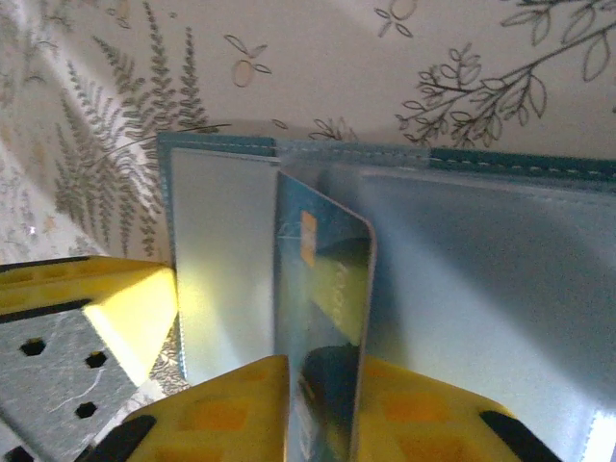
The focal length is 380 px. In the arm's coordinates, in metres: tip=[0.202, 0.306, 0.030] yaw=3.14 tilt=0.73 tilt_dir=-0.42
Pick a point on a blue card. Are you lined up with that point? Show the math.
Blue card: at (322, 270)
Going straight down, the gripper lands at: (315, 373)
Offset right in the image ~ 0.004 m
Offset up in the image ~ 0.028 m
Image right, in the arm's axes = (cos(yaw), sin(yaw)) = (cos(3.14), sin(3.14)) = (-1.000, 0.002)
Image up, in the arm's axes = (-sin(yaw), cos(yaw)) = (-0.002, -1.000)
Move = offset right * image right + offset up * image up = 0.004 * (-1.000, 0.002) + 0.028 * (-0.002, -1.000) = (-0.004, -0.028) m
New position = tip + move = (0.202, 0.306) + (-0.004, -0.028) = (0.198, 0.278) m
Length of the move = sqrt((-0.004)**2 + (-0.028)**2) = 0.028 m
Lined up (within 0.02 m)? 0.028 >= 0.02, so no
